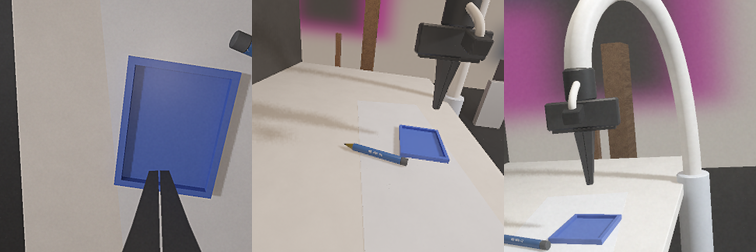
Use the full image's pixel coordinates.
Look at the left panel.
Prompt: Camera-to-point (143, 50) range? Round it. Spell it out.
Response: Twenty-one centimetres.

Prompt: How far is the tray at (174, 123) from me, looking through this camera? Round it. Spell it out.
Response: Twenty-three centimetres.

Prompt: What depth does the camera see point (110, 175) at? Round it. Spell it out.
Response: Twenty-six centimetres.

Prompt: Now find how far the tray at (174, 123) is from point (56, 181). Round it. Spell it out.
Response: Fifteen centimetres.

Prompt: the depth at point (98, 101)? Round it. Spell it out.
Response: Twenty-four centimetres.

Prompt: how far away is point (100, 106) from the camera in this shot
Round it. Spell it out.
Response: Twenty-four centimetres.

